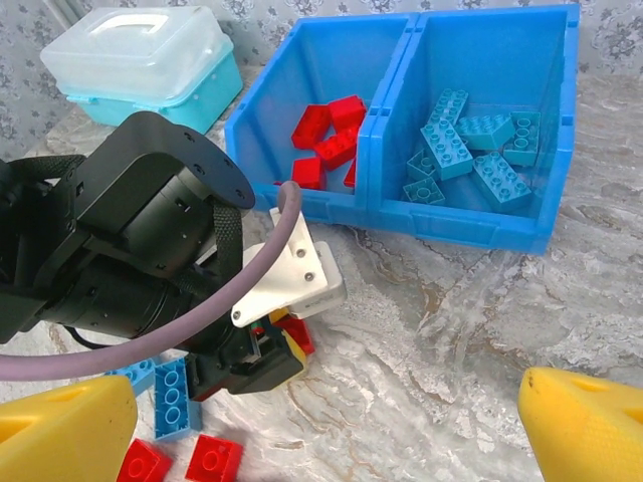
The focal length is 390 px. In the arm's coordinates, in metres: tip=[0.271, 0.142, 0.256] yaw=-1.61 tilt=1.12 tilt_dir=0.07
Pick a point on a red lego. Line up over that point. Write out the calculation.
Red lego: at (215, 461)
Where the gripper would land: below the image
Gap right in the image ≈ -0.137 m
Gap up in the image ≈ 0.024 m
Image right, in the arm's axes = (cos(yaw), sin(yaw)) = (cos(-1.61), sin(-1.61)) = (-0.039, -0.999)
Image up, in the arm's axes = (-sin(yaw), cos(yaw)) = (0.999, -0.039)
Move = gap right × image right + gap up × image up = -0.137 × (-0.039, -0.999) + 0.024 × (0.999, -0.039) = (0.029, 0.136) m
Target = tip + move = (0.271, 0.142) + (0.029, 0.136) = (0.300, 0.278) m
Distance to move = √(0.029² + 0.136²) = 0.139 m
Lined up before moving (within 0.02 m)? 0.139 ≥ 0.02, so no
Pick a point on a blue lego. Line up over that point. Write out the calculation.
Blue lego: at (498, 183)
Where the gripper would land: below the image
Gap right in the image ≈ 0.130 m
Gap up in the image ≈ 0.248 m
Image right, in the arm's axes = (cos(yaw), sin(yaw)) = (cos(-1.61), sin(-1.61)) = (-0.039, -0.999)
Image up, in the arm's axes = (-sin(yaw), cos(yaw)) = (0.999, -0.039)
Move = gap right × image right + gap up × image up = 0.130 × (-0.039, -0.999) + 0.248 × (0.999, -0.039) = (0.243, -0.140) m
Target = tip + move = (0.271, 0.142) + (0.243, -0.140) = (0.514, 0.002) m
Distance to move = √(0.243² + (-0.140)²) = 0.280 m
Lined up before moving (within 0.02 m)? 0.280 ≥ 0.02, so no
